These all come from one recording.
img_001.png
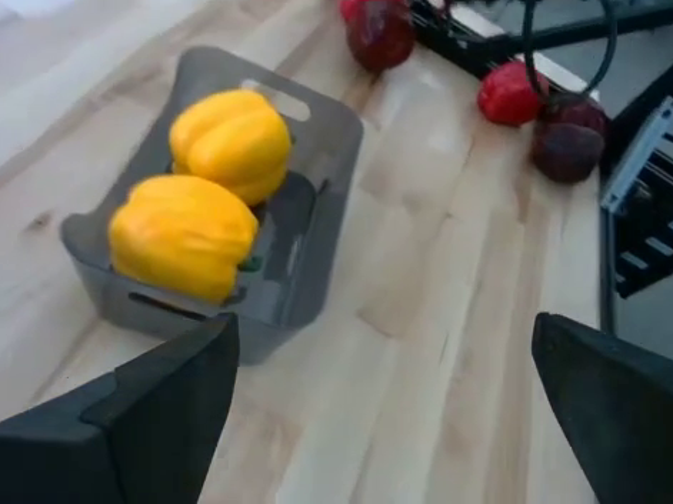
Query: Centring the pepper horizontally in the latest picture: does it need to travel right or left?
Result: right
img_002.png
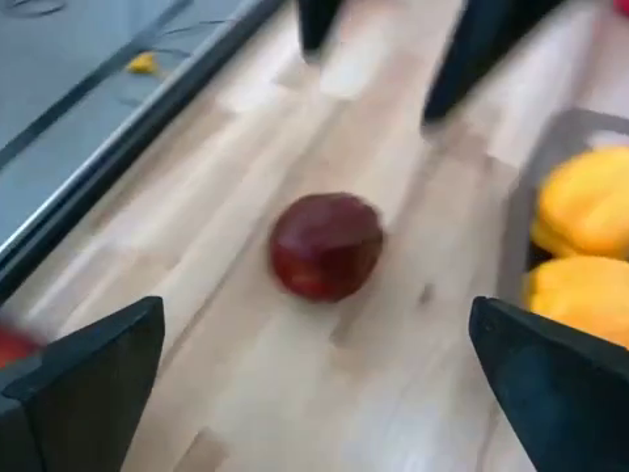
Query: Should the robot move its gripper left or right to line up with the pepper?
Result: right
